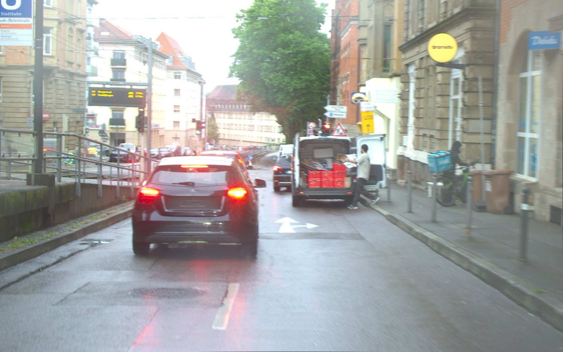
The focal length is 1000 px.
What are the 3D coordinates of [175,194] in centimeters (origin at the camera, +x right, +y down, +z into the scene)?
(-140, 29, 1346)

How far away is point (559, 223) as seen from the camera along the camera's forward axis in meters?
18.1

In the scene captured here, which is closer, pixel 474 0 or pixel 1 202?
pixel 1 202

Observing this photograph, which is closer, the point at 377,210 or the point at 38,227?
the point at 38,227

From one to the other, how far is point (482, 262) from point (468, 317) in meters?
2.75

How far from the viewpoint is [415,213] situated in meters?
22.4

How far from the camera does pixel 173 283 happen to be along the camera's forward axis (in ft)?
38.8

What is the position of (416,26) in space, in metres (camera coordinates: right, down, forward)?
(5.45, -5.74, 39.92)

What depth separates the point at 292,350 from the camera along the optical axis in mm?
8069

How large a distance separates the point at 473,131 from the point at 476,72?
1.56m

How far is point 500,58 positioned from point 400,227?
24.6ft

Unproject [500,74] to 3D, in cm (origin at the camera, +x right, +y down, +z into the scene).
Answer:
(569, -249, 2589)

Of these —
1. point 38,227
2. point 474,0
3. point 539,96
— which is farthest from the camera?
point 474,0

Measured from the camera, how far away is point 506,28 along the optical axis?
85.0 feet

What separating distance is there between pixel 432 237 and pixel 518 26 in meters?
7.32

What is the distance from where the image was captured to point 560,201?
18.0m

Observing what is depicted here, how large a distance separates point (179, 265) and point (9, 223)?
2.71 meters

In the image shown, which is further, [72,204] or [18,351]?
[72,204]

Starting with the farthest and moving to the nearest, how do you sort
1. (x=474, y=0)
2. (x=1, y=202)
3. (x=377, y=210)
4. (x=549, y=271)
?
(x=474, y=0) > (x=377, y=210) > (x=1, y=202) > (x=549, y=271)

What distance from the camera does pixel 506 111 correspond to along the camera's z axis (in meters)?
26.0

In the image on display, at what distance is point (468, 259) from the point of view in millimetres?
13046

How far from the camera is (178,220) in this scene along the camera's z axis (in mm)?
13392

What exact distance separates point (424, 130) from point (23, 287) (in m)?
26.0
